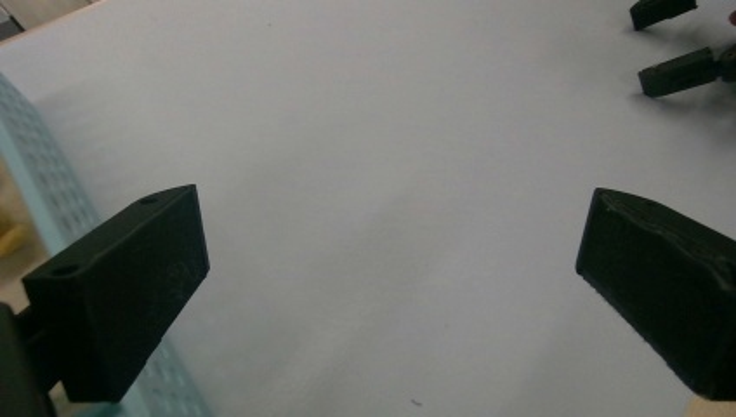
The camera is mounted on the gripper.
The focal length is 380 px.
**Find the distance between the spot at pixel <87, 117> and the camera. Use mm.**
264

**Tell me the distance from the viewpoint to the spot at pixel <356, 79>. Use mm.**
287

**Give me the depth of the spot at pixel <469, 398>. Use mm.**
179

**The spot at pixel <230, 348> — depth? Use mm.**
189

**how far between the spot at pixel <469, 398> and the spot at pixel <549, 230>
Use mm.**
109

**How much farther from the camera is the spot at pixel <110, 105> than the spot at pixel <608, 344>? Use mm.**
78

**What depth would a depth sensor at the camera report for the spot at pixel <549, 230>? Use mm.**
226

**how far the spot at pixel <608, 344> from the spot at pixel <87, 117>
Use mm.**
357

